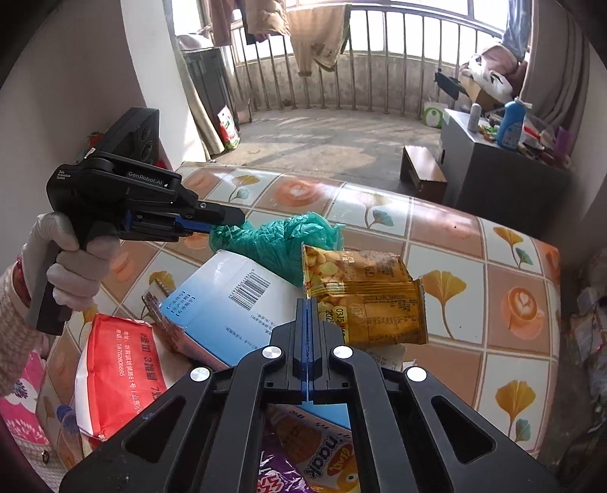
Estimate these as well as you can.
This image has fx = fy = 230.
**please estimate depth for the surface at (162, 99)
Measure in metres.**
0.875 m.

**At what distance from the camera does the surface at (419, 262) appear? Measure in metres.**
0.254 m.

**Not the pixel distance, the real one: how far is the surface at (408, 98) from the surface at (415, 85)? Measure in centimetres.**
14.7 cm.

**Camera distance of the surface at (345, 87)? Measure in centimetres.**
176.1 cm.

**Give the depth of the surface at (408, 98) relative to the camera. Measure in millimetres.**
1635 mm.

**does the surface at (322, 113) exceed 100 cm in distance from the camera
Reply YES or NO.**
YES.

